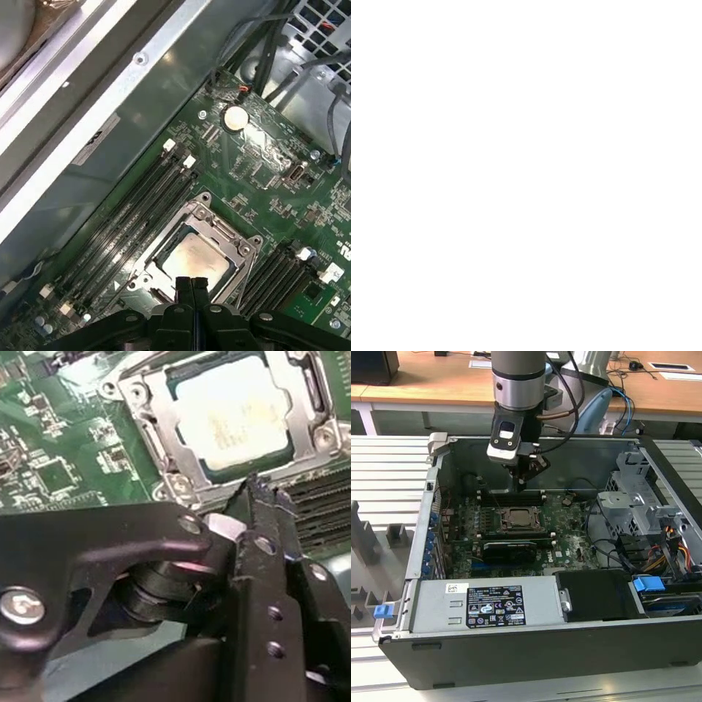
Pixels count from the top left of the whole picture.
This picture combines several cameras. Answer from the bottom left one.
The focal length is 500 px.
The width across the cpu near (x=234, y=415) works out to 47 mm.
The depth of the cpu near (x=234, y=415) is 213 mm.
